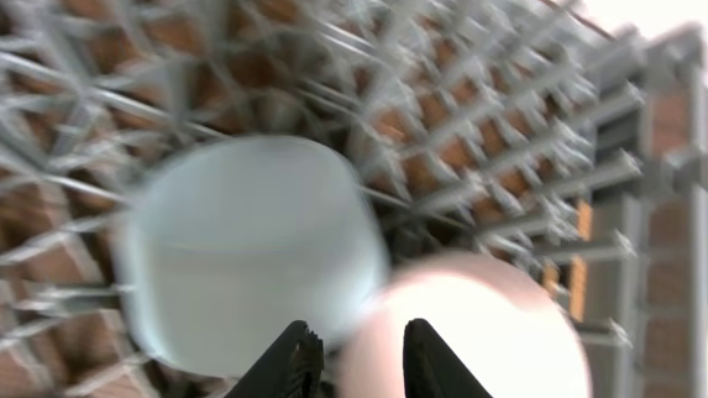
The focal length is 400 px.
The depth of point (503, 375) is sixteen centimetres.
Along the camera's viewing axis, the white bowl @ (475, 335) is seventeen centimetres out.
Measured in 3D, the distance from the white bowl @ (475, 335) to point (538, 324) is three centimetres.
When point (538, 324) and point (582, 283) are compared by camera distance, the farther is point (582, 283).
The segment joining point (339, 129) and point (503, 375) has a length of eighteen centimetres.
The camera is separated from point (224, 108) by twenty-five centimetres.
